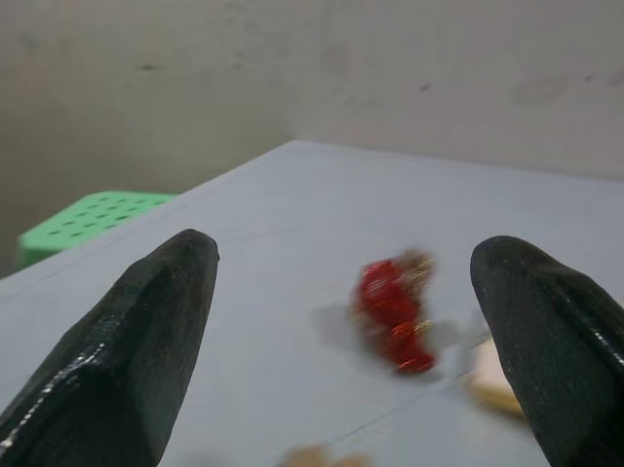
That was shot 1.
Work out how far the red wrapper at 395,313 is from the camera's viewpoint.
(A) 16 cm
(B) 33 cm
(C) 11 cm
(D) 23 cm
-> (D)
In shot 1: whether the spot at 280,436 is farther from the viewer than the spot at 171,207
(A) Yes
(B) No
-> (B)
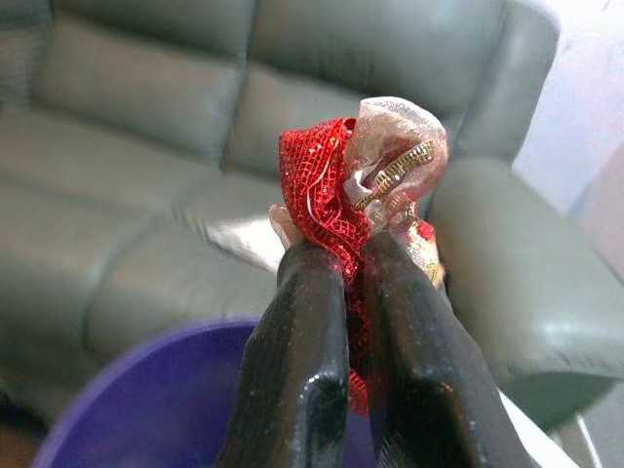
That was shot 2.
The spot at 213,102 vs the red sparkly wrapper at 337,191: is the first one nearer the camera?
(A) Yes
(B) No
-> (B)
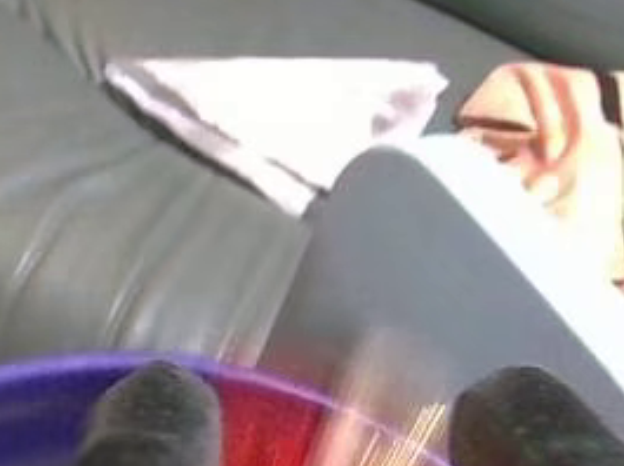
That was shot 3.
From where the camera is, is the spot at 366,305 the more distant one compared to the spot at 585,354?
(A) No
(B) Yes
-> (B)
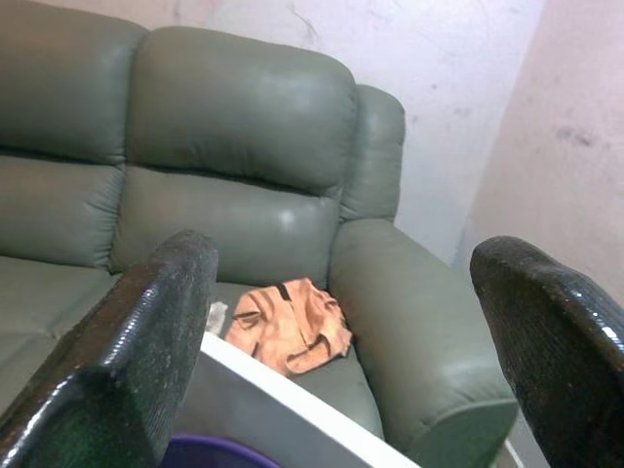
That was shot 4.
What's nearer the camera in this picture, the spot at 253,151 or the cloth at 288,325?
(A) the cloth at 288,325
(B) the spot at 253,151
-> (A)
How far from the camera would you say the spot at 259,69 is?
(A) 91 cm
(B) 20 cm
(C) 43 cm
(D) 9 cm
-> (A)
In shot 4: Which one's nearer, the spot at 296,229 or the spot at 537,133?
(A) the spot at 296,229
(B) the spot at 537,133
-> (A)
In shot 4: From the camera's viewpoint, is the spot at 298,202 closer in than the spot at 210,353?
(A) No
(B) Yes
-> (A)
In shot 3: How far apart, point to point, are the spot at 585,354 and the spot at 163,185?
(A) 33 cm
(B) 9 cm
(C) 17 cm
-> (A)
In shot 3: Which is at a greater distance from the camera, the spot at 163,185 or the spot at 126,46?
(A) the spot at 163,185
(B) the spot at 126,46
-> (B)
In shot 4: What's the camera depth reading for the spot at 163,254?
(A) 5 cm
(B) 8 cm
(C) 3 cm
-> (B)
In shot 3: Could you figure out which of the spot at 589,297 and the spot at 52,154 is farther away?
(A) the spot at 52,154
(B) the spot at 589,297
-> (A)
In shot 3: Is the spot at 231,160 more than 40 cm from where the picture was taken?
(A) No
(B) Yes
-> (B)
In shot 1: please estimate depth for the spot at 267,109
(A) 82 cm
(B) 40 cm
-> (A)
